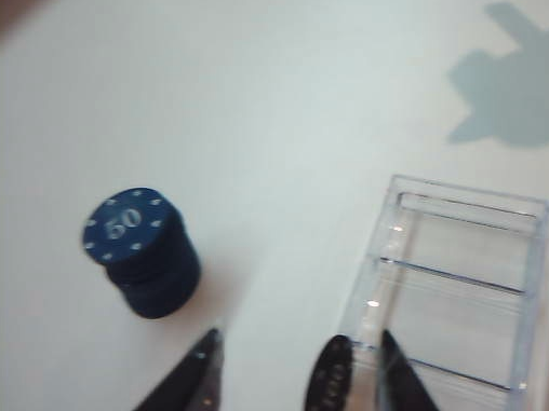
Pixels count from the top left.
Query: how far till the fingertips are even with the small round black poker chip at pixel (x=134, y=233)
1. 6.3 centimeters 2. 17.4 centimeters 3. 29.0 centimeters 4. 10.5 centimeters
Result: 4
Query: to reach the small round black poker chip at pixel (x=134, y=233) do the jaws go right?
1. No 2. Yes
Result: 1
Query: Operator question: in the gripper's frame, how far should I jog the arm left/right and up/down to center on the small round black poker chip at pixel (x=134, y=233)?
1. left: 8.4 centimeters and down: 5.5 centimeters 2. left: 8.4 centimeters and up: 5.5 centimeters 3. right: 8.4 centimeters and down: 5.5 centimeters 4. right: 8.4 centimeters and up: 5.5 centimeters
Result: 1
